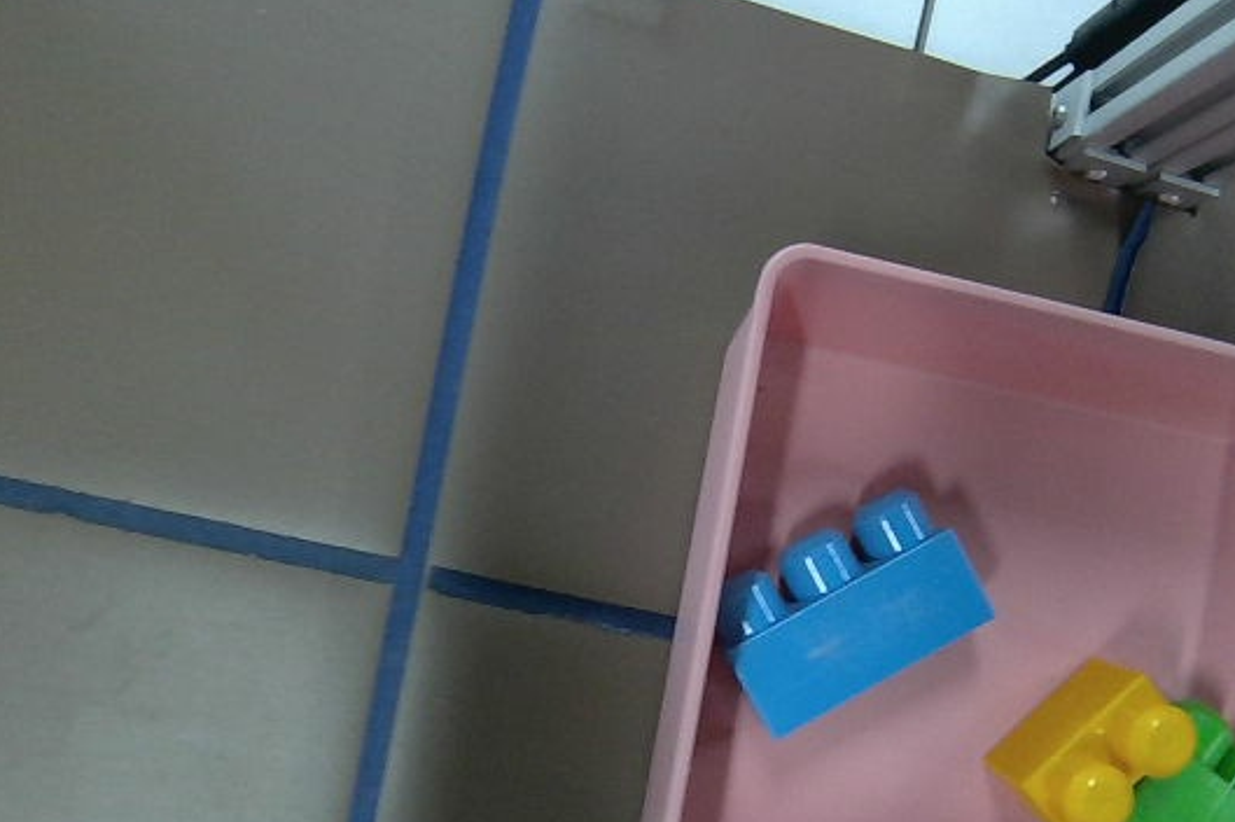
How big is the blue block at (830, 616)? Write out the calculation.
Physical span ≈ 9.6 cm
Edge pixels: (736, 669), (961, 545)
Span in pixels = √((961 − 736)² + (669 − 545)²) = 257 px
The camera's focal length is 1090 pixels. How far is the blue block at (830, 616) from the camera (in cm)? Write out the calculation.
Depth = focal length × physical span ÷ span in pixels = 1090 × 9.6 ÷ 257 = 40.7 cm
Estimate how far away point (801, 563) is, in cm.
40.4
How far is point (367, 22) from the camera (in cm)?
39.3
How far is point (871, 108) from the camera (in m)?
0.423
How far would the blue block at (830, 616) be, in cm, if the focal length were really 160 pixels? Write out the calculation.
Depth = focal length × physical span ÷ span in pixels = 160 × 9.6 ÷ 257 = 6.0 cm
